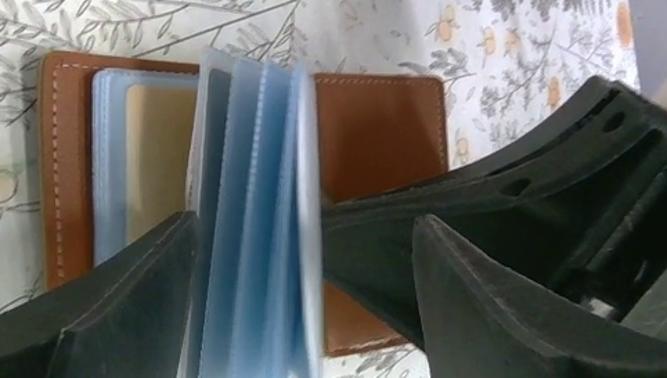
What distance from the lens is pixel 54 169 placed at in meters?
0.14

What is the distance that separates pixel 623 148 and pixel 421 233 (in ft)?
0.21

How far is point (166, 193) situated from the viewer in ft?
0.53

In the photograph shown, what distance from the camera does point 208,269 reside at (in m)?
0.15

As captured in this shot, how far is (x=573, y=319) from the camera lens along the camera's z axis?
8.6 cm

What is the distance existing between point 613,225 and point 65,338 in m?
0.15

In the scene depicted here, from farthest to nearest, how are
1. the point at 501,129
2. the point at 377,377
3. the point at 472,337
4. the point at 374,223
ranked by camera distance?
the point at 501,129
the point at 377,377
the point at 374,223
the point at 472,337

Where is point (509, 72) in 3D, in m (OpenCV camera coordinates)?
(0.104, -0.069, 0.350)

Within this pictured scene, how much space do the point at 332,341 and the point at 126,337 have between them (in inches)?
5.07

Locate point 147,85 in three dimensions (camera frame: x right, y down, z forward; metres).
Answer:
(-0.050, -0.028, 0.156)

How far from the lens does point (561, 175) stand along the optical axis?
17.1cm

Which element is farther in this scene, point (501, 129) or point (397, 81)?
point (501, 129)

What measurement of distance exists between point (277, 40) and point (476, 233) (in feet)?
0.32

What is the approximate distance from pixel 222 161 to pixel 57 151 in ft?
0.13

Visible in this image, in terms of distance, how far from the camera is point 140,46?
0.558 feet

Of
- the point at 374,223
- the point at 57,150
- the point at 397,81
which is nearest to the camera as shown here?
the point at 57,150

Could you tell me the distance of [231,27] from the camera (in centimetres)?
19.5

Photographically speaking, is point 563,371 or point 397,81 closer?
point 563,371

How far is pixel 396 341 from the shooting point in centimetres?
23.6

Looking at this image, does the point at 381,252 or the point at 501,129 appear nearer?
the point at 381,252

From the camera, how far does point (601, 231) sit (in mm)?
170

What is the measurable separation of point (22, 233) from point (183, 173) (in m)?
0.04

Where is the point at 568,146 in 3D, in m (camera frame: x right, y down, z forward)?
(0.069, -0.013, 0.178)
